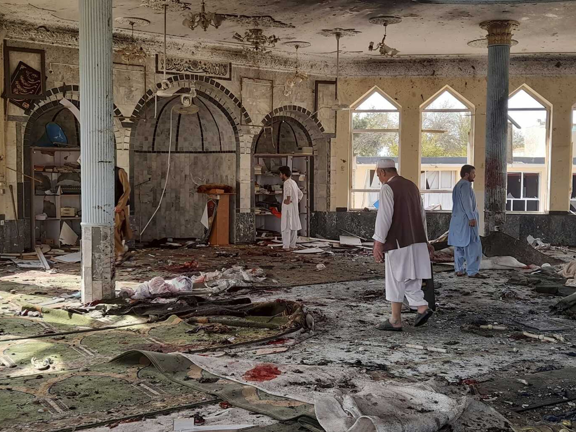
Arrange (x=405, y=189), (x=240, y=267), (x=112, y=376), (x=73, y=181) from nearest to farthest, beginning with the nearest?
(x=112, y=376), (x=405, y=189), (x=240, y=267), (x=73, y=181)

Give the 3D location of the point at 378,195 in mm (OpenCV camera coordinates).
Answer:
(2078, -468, 14284)

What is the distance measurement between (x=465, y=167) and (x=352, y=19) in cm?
343

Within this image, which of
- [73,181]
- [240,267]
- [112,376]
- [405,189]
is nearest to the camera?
[112,376]

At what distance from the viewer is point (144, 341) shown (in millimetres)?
5242

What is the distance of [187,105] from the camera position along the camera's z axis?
10079mm

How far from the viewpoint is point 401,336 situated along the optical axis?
5.51m

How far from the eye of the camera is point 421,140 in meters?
13.6

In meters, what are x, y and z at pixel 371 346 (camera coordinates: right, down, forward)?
(0.69, 1.08, 5.14)

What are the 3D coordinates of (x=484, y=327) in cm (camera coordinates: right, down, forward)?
(183, 103, 575)

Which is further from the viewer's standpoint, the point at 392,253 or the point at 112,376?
the point at 392,253

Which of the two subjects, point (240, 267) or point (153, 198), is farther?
point (153, 198)

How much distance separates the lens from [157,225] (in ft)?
43.8

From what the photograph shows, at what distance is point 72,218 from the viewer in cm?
1174

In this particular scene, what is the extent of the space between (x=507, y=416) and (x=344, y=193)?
1027cm

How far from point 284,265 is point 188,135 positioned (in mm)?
4865

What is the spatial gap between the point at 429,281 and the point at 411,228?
76 cm

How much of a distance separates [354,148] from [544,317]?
7990 millimetres

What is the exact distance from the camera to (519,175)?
1366cm

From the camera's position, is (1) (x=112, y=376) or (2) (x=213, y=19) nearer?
(1) (x=112, y=376)

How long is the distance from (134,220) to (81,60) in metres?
5.89

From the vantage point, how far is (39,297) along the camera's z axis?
7.05 metres

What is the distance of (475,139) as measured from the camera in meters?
13.4
